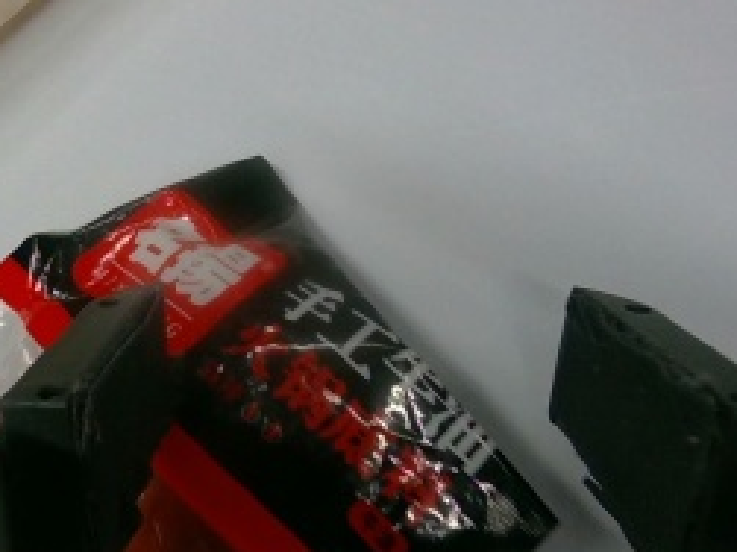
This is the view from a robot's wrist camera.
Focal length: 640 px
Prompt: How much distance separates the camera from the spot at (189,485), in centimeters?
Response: 10.2 cm

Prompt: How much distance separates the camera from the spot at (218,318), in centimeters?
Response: 11.2 cm

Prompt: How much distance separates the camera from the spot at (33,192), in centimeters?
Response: 16.6 cm

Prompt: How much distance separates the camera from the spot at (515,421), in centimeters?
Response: 12.2 cm

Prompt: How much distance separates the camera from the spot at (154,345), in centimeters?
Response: 8.4 cm

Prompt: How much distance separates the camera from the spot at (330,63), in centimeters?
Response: 17.3 cm

